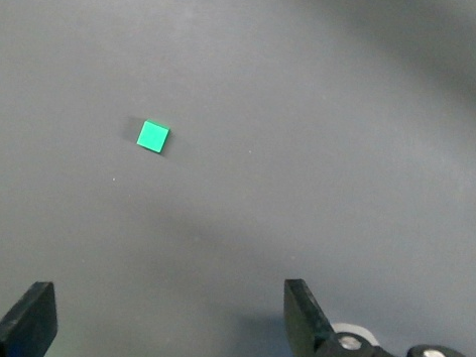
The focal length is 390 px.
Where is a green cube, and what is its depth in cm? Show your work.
Location: (153, 134)
Opposite edges: (148, 148), (158, 123)
Size in the image = sqrt((158 - 148)^2 + (148 - 123)^2) = 27 px
Real size ≈ 3.9 cm
Distance from the camera = focal length * real size / size in the image = 390 * 3.9 / 27 = 56.3 cm
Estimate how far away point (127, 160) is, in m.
0.60
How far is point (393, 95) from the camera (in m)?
0.59
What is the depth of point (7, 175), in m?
0.60
